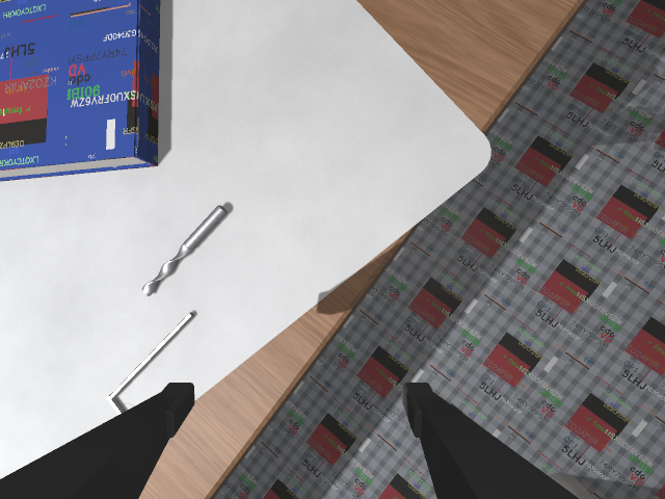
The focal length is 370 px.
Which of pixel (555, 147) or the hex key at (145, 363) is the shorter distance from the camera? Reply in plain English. Closer: the hex key at (145, 363)
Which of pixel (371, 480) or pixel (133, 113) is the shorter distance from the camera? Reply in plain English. Closer: pixel (133, 113)
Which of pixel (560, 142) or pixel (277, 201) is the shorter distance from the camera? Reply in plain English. Closer: pixel (277, 201)
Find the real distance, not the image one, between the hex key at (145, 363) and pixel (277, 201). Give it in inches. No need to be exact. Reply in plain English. That's roughly 4 in.
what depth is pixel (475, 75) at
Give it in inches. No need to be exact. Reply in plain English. Its depth is about 7 in.
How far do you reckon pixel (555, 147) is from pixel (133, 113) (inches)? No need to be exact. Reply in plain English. It's about 33 in.
